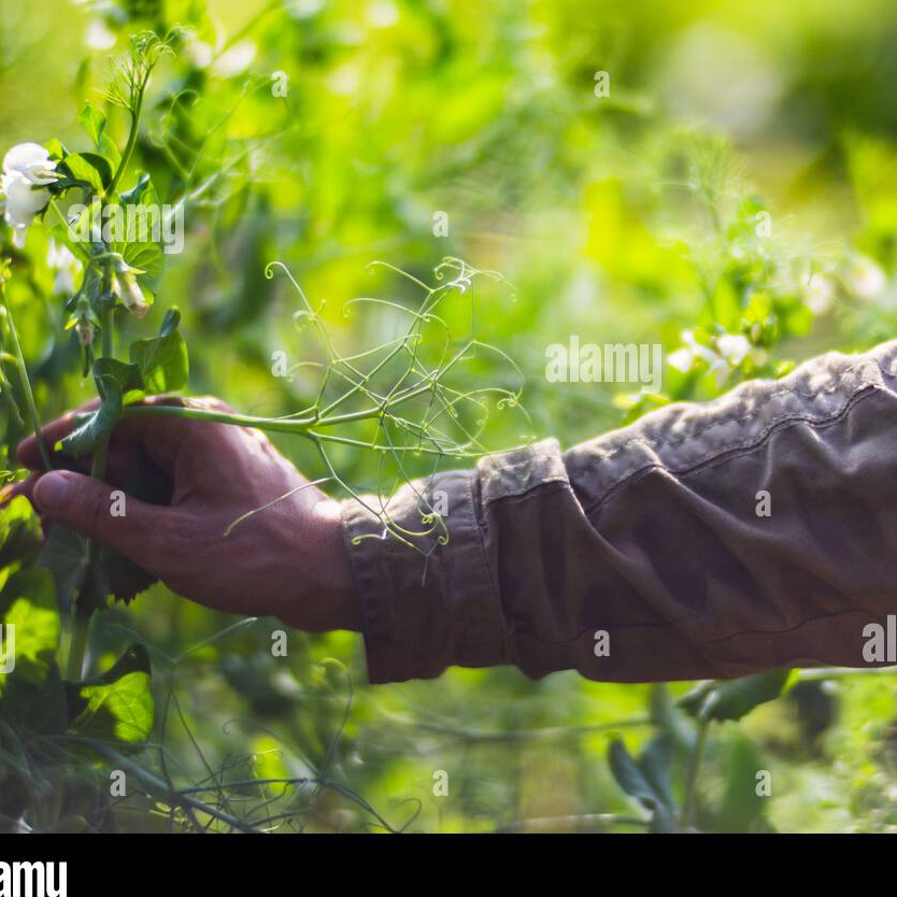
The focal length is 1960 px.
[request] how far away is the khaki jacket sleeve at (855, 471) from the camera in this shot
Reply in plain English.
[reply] The camera is separated from the khaki jacket sleeve at (855, 471) by 972 millimetres.
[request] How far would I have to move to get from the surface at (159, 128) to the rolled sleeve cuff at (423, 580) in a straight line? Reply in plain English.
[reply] The actual distance between the surface at (159, 128) and the rolled sleeve cuff at (423, 580) is close to 289 millimetres.
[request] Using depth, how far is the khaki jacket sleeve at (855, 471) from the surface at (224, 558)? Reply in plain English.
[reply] The khaki jacket sleeve at (855, 471) and the surface at (224, 558) sit about 312 millimetres from each other.
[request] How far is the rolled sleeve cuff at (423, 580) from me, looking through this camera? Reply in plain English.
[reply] Looking through the camera, the rolled sleeve cuff at (423, 580) is about 965 millimetres away.
